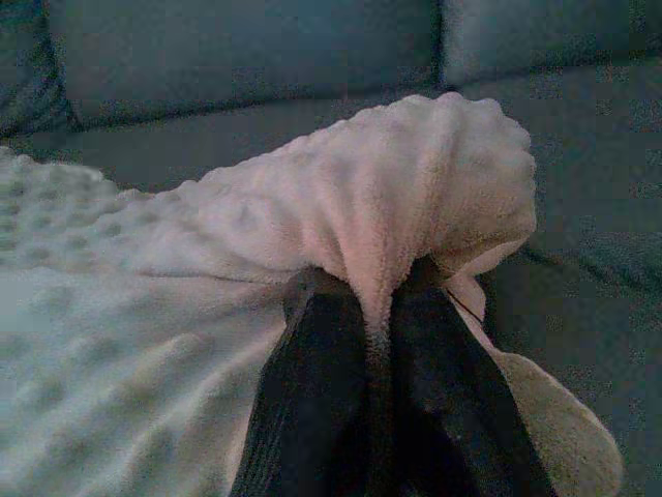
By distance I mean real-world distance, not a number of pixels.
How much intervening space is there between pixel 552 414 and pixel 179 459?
0.235 feet

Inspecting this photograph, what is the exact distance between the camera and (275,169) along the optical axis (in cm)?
11.7

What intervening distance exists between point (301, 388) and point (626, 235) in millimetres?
290

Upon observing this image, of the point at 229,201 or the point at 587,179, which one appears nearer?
the point at 229,201

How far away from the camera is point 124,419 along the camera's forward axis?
8.8 cm

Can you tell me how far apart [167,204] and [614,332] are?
9.56 inches

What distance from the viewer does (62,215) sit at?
7.43 inches

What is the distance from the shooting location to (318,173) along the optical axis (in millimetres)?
98

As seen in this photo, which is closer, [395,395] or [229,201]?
[395,395]

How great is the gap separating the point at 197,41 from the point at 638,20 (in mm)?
474

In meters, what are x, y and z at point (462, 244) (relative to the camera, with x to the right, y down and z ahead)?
(0.033, 0.000, 0.104)

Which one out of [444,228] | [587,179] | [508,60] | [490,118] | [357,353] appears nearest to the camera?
[357,353]

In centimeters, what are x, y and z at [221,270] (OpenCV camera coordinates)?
(-2.9, 0.7, 11.1)

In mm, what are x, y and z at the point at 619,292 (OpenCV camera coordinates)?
(172, 29, 248)

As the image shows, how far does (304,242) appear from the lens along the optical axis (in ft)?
0.304

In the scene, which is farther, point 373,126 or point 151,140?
point 151,140

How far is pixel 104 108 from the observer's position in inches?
22.52

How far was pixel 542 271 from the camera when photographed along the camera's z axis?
26.4cm

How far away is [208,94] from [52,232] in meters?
0.395

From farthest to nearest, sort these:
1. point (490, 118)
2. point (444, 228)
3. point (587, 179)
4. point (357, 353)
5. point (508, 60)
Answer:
point (508, 60), point (587, 179), point (490, 118), point (444, 228), point (357, 353)

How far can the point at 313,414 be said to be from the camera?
0.058 meters

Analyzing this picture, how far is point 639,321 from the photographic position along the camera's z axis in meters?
0.233

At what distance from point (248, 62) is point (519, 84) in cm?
31.0
